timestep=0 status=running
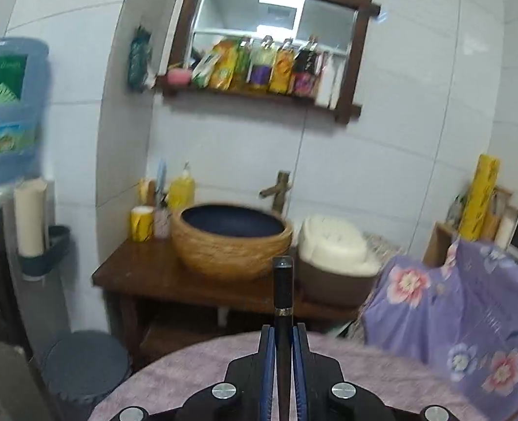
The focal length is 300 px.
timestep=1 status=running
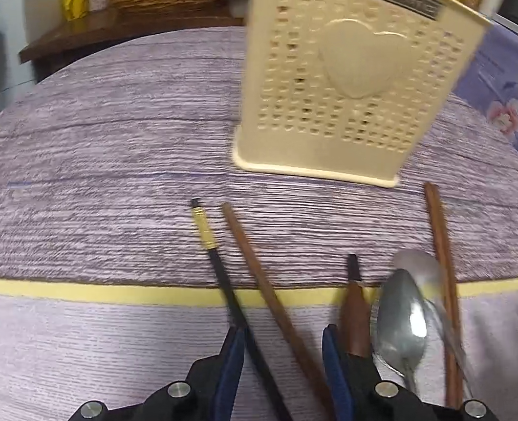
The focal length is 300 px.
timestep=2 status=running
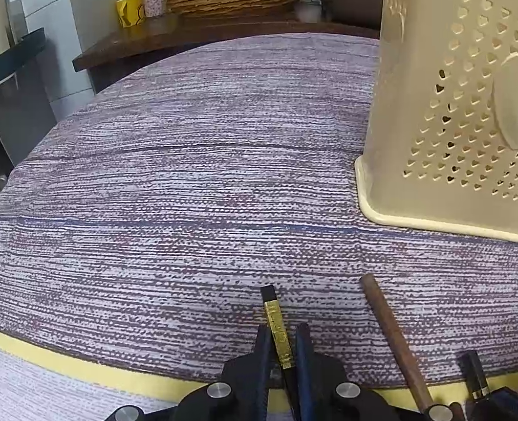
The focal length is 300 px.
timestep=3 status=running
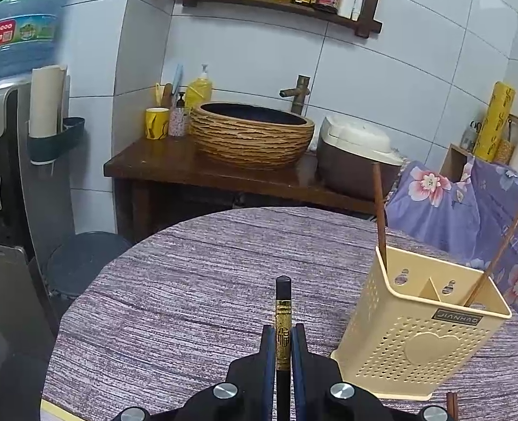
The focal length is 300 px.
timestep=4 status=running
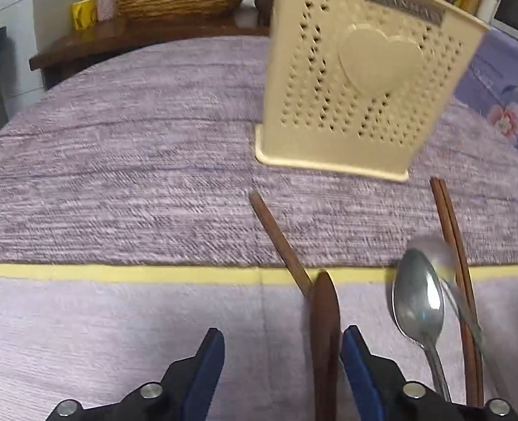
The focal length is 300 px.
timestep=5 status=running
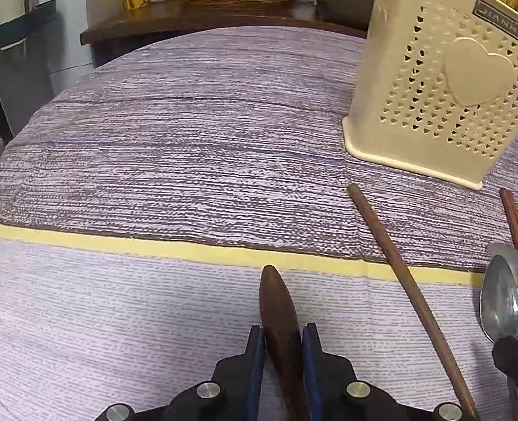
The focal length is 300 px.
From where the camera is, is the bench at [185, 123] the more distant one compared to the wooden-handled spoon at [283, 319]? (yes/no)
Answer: Yes.
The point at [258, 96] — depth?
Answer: About 27.3 centimetres.
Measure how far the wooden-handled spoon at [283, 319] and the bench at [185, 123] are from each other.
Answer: About 17.6 centimetres.
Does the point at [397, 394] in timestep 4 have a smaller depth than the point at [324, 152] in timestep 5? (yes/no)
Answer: Yes.
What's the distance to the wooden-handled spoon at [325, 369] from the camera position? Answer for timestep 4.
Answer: About 11.8 centimetres.
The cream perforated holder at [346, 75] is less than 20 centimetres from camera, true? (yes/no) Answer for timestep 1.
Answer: Yes.
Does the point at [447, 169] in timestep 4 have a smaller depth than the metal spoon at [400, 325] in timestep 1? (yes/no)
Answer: No.
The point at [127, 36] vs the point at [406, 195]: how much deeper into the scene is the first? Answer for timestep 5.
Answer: About 42.9 centimetres.
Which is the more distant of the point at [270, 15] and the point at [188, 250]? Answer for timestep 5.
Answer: The point at [270, 15].
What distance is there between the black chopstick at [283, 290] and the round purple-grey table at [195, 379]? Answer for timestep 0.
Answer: About 47.1 centimetres.
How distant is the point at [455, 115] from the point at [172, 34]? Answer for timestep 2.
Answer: About 65.3 centimetres.
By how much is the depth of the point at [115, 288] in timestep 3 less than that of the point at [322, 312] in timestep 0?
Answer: 42.2 centimetres.
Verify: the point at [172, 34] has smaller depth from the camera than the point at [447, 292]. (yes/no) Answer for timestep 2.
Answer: No.
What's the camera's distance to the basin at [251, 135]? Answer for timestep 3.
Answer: About 76.2 centimetres.
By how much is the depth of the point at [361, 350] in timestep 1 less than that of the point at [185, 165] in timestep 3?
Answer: 68.8 centimetres.
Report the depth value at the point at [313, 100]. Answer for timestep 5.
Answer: About 27.8 centimetres.
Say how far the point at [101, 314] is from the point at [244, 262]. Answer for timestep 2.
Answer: About 8.1 centimetres.
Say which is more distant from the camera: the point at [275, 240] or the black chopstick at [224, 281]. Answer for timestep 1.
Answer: The point at [275, 240].
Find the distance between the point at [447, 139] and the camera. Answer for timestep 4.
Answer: About 32.1 centimetres.
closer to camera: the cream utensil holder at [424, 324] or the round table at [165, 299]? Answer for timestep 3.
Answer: The cream utensil holder.
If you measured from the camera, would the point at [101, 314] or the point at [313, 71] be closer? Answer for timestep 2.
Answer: The point at [101, 314].
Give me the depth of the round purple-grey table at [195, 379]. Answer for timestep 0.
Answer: About 47.7 centimetres.
